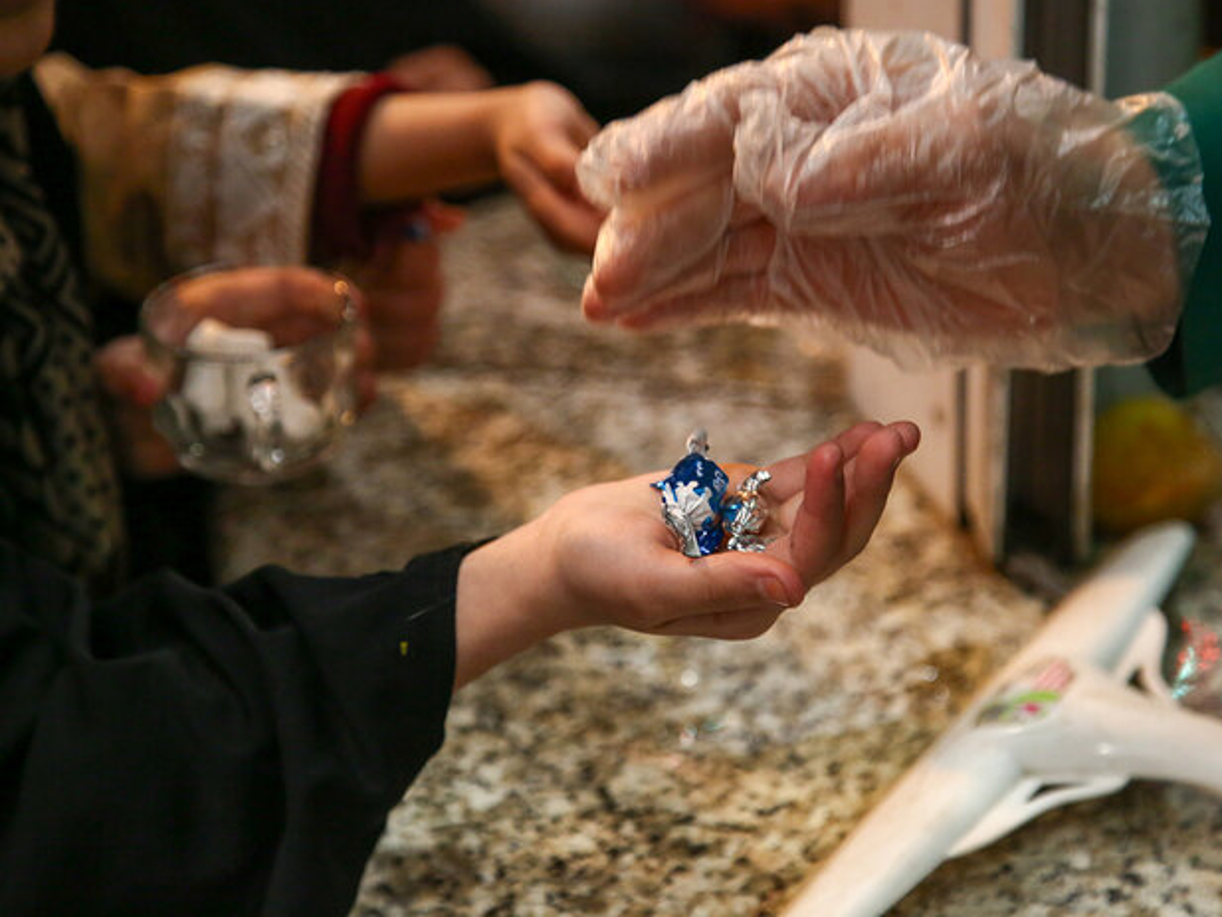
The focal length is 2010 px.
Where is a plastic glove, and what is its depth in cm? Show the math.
Location: (900, 203)
Opposite edges: (579, 179), (1203, 220)
Size in the image = sqrt((1203 - 579)^2 + (220 - 179)^2) = 625 px
Real size ≈ 21.4 cm
Distance from the camera = focal length * real size / size in the image = 2010 * 21.4 / 625 = 68.8 cm
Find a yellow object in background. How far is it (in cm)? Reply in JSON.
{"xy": [1153, 464], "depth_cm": 85.9}
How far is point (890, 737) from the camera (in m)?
0.757
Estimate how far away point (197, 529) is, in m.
0.943
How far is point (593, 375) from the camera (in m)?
1.039
